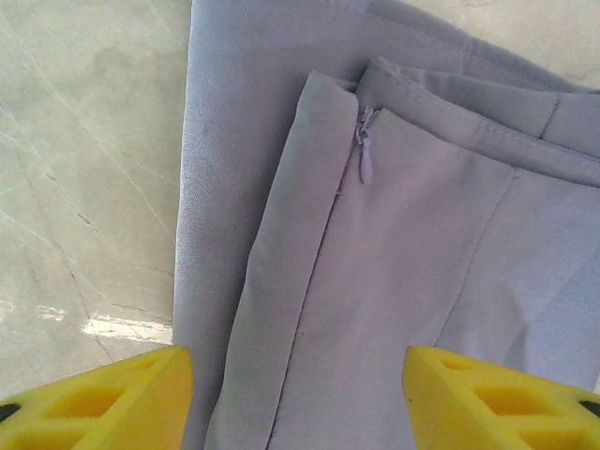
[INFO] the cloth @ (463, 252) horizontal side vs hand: Right
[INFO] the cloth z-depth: 0.160 meters
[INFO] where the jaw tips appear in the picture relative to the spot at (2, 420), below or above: Above
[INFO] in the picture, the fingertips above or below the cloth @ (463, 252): Below
